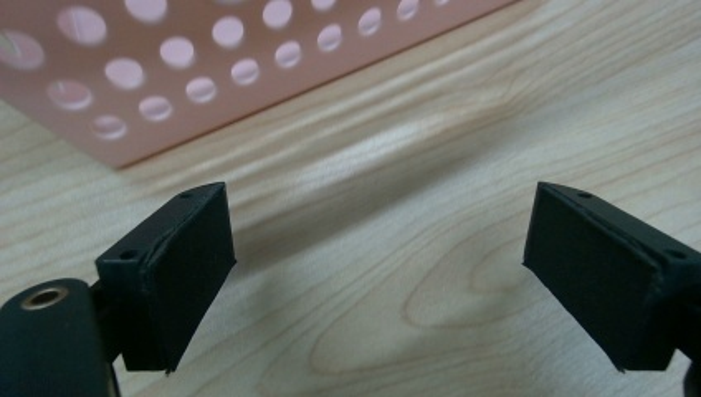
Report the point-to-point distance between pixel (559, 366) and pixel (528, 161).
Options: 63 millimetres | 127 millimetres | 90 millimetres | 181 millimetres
63 millimetres
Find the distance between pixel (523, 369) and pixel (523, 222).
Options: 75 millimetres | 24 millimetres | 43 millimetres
43 millimetres
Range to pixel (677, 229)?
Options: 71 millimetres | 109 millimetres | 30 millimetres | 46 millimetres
109 millimetres
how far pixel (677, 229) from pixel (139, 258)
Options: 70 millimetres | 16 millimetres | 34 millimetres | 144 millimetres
144 millimetres
